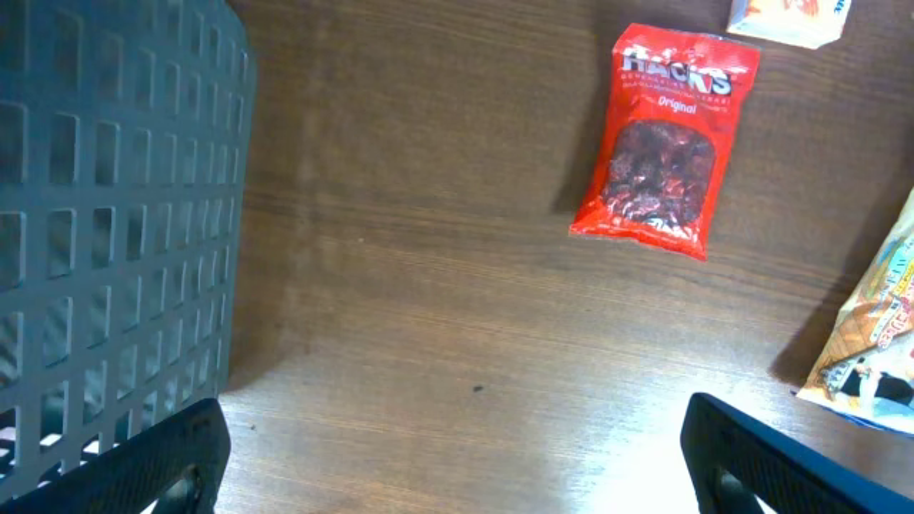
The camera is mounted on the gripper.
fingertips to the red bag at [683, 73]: right: 16.9 centimeters; up: 4.4 centimeters; forward: 30.1 centimeters
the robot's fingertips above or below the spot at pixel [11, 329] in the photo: below
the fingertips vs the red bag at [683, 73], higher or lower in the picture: lower
